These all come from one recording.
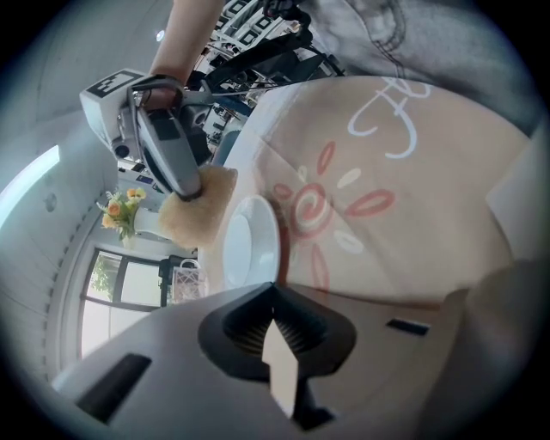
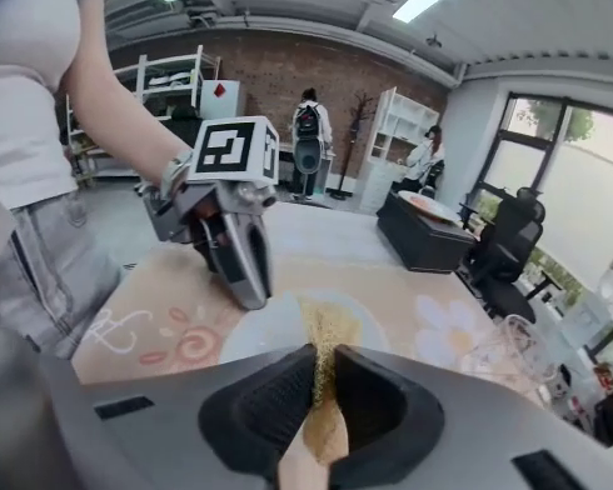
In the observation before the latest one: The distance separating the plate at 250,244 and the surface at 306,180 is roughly 0.099 meters.
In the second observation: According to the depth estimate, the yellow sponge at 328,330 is 0.109 meters from the camera.
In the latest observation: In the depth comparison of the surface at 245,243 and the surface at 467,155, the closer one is the surface at 245,243.
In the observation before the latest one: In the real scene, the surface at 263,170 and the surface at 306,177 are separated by 0.082 meters, point to point.
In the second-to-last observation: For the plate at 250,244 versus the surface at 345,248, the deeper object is the plate at 250,244.
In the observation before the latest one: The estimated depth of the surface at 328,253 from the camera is 0.077 meters.
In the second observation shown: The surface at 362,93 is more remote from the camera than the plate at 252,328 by 2.219 meters.
